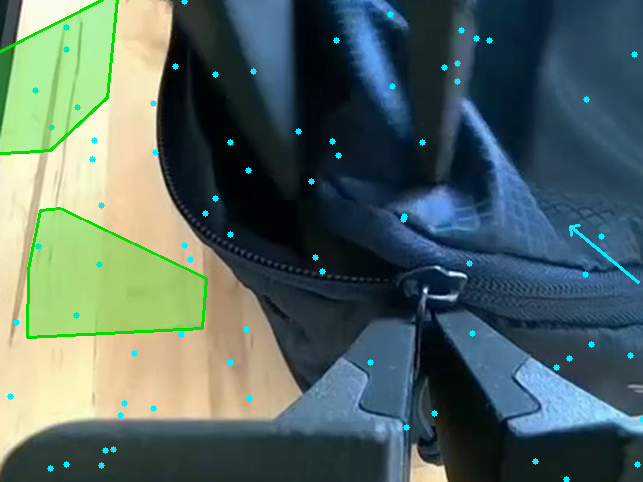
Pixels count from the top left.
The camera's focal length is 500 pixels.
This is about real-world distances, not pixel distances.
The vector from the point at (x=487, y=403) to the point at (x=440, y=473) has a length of 5.2 in.
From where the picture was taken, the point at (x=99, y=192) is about 9.4 in away.
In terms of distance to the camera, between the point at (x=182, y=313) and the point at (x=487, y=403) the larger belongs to the point at (x=182, y=313).
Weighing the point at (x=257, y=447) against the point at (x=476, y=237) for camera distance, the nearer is the point at (x=257, y=447).
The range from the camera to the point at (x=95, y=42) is 11.0 in.
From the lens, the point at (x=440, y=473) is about 7.0 in away.
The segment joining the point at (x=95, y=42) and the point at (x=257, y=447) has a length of 11.6 in.
